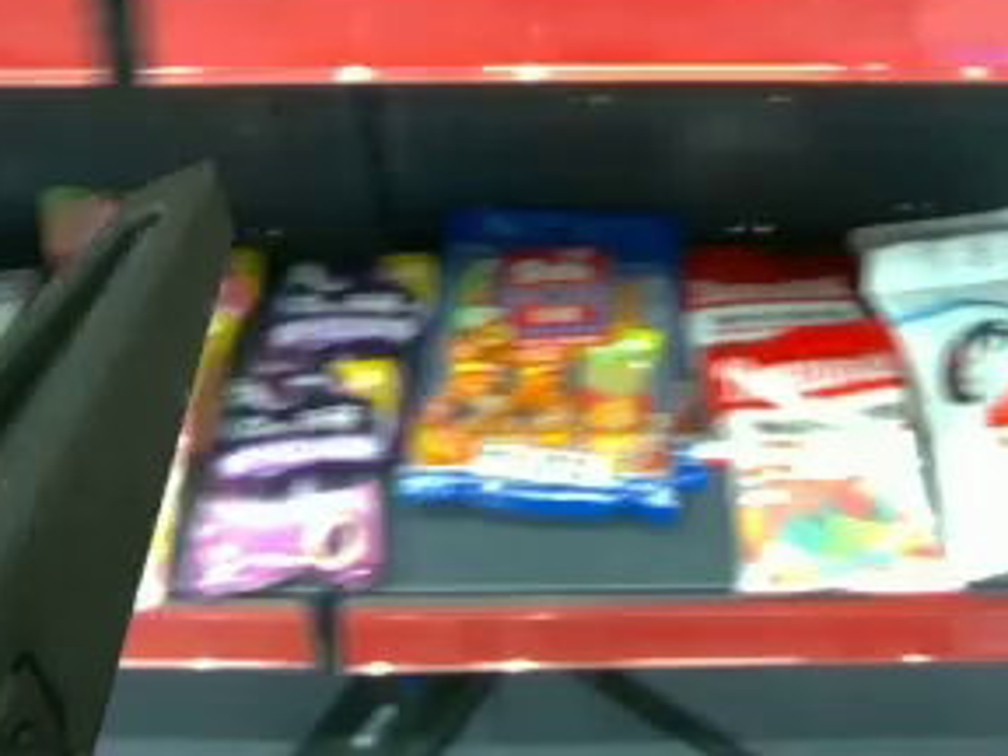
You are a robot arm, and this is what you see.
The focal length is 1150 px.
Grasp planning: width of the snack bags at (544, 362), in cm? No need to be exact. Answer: approximately 16 centimetres
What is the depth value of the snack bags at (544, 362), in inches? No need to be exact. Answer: approximately 29 inches
